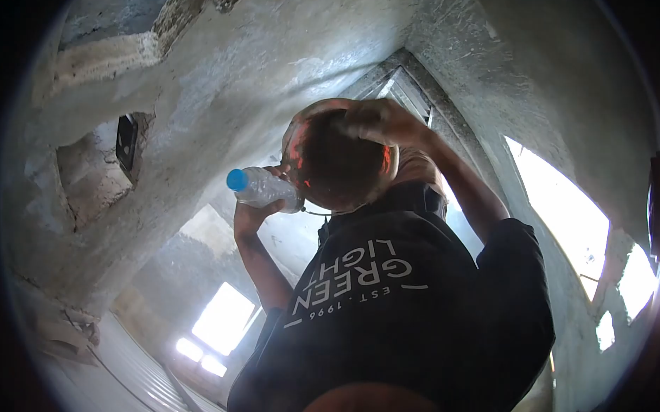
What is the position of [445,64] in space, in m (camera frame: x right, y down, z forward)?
(0.829, -1.024, 1.148)

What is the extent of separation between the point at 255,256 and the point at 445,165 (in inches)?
14.90

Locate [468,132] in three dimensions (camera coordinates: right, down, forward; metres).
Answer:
(1.559, -0.836, 1.981)

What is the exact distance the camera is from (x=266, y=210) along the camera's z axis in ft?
1.186

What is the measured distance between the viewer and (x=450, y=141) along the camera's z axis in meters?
2.168

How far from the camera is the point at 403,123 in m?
0.293

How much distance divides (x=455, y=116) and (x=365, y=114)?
7.204 ft

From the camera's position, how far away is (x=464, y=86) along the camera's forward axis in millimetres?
1182

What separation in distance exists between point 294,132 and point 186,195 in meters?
0.770

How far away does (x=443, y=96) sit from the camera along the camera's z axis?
73.18 inches

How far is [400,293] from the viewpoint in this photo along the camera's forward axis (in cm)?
21.9

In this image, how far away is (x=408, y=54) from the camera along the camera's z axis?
172.8 cm

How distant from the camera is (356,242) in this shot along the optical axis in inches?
12.33

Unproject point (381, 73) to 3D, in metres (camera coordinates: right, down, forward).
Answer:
(0.534, -1.392, 1.924)

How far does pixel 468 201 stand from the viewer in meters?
0.310

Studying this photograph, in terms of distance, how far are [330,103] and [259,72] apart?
0.834ft
